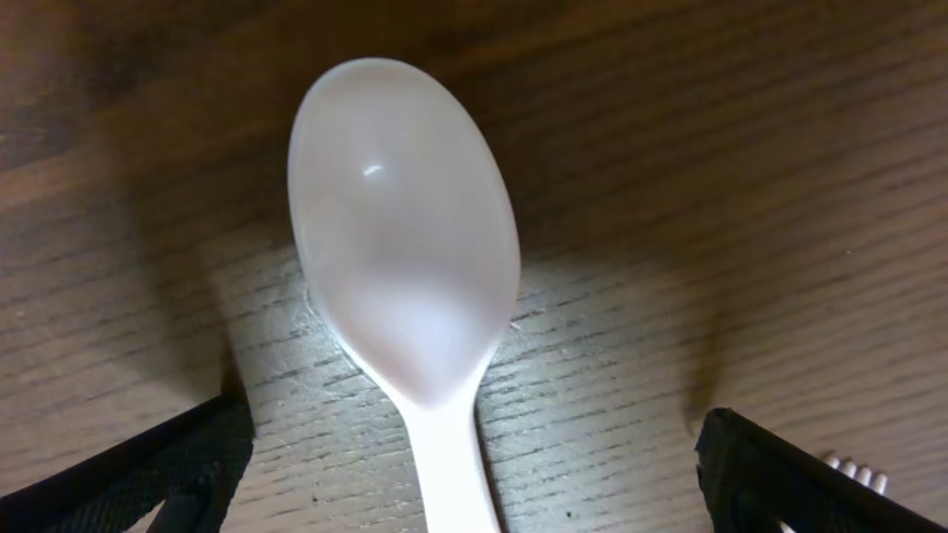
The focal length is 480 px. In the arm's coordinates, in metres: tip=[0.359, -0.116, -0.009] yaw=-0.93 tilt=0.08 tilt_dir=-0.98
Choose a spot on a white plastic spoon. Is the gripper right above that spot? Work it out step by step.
White plastic spoon: at (400, 205)
Where the gripper would land: (467, 427)
Gap right in the image ~ -0.011 m
Gap up in the image ~ 0.049 m
Image right, in the arm's axes = (cos(yaw), sin(yaw)) = (cos(-0.93), sin(-0.93)) = (0.598, -0.802)
Image up, in the arm's axes = (-sin(yaw), cos(yaw)) = (0.802, 0.598)
Move = gap right * image right + gap up * image up = -0.011 * (0.598, -0.802) + 0.049 * (0.802, 0.598) = (0.033, 0.038) m
Goal = tip + move = (0.359, -0.116) + (0.033, 0.038) = (0.392, -0.078) m
Distance to move = sqrt(0.033**2 + 0.038**2) = 0.050 m
Lined up (within 0.02 m)? 0.050 >= 0.02, so no
